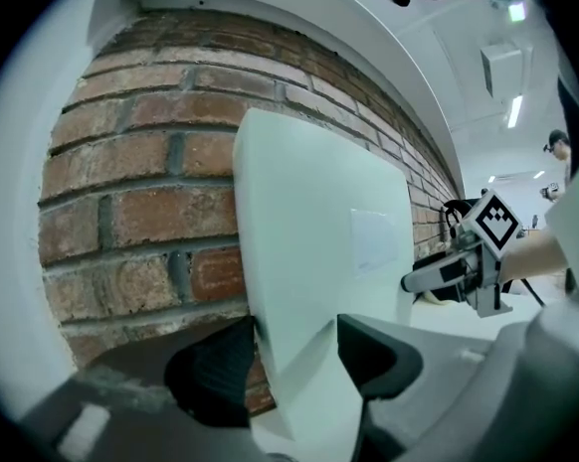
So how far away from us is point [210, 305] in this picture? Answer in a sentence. I'd say 0.118 m.
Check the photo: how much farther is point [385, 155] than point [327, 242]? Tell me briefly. Roughly 0.194 m.
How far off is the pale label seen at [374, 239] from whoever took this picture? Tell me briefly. Somewhere near 0.114 m.
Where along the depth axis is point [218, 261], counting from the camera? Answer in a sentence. The camera is 0.125 m from point [218, 261].
